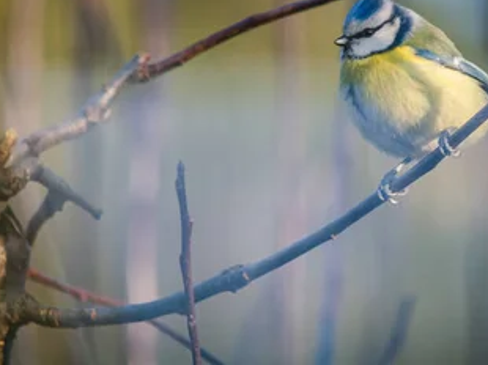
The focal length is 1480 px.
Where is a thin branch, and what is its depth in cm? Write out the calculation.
Position in the image: (81, 121)
Edges: (14, 165), (145, 62)
Apparent size = sqrt((145 - 14)^2 + (165 - 62)^2) = 167 px
Real size: about 6.7 cm
Depth = focal length * real size / apparent size = 1480 * 6.7 / 167 = 59.4 cm
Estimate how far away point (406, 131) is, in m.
0.865
